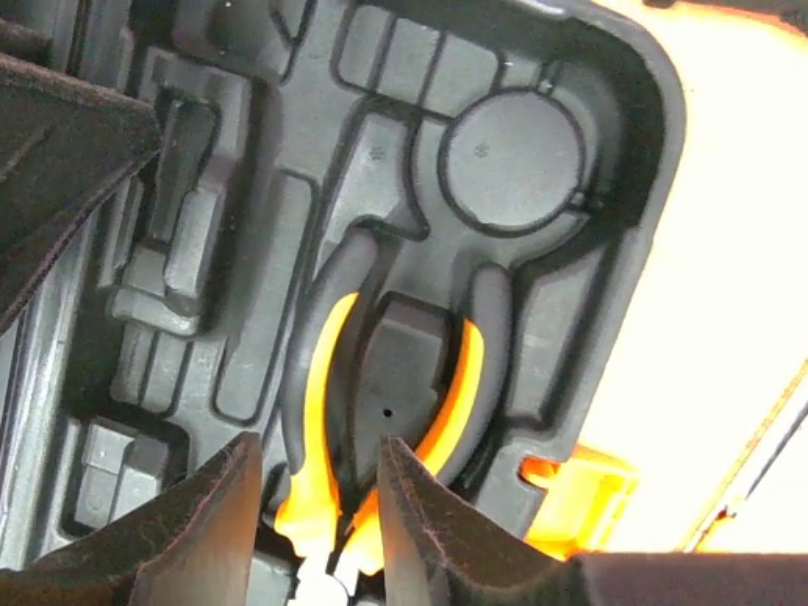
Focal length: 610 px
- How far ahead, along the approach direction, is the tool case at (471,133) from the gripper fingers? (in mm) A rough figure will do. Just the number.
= 67
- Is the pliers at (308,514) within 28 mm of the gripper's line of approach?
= no
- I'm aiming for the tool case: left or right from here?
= right
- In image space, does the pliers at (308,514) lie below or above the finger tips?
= below
